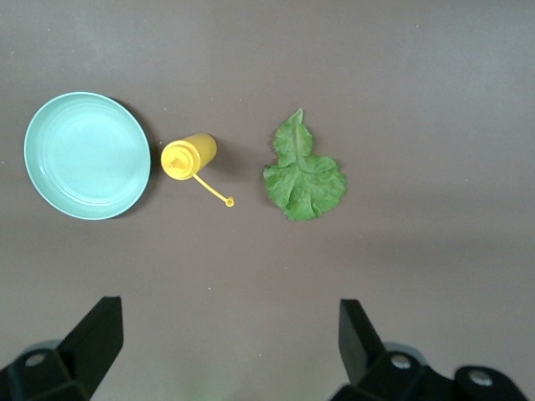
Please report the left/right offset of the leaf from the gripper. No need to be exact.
right 88mm
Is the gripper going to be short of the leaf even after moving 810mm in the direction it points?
no
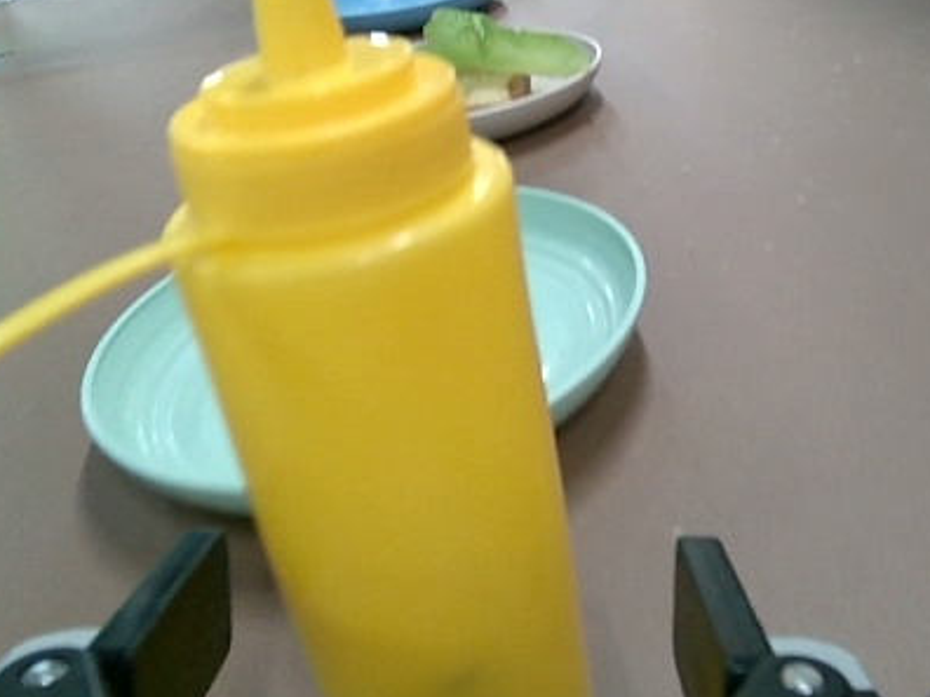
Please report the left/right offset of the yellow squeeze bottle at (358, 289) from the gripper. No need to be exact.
left 8mm
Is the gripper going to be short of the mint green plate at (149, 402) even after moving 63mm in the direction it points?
yes
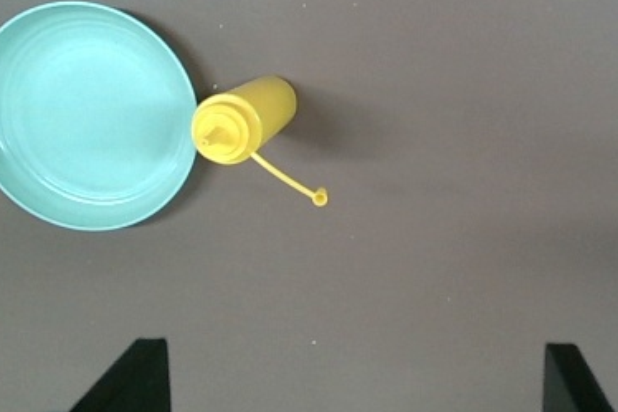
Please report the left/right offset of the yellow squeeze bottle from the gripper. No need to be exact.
left 91mm
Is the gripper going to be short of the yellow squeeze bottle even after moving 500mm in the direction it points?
no
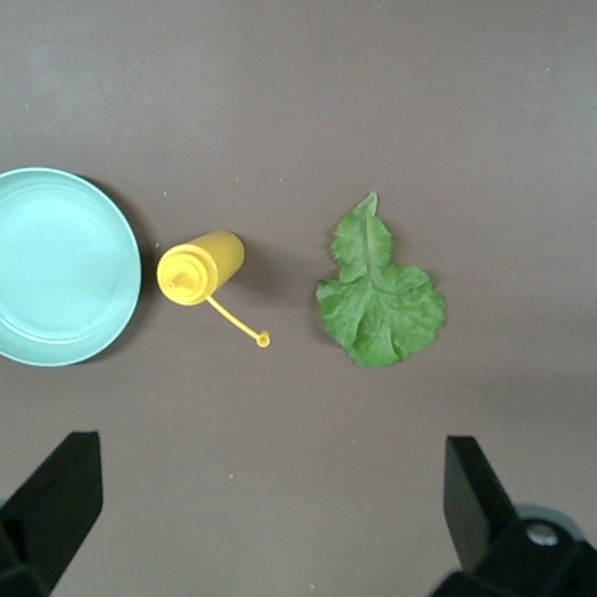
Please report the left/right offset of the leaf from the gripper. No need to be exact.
right 79mm
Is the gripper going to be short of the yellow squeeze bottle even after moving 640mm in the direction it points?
no
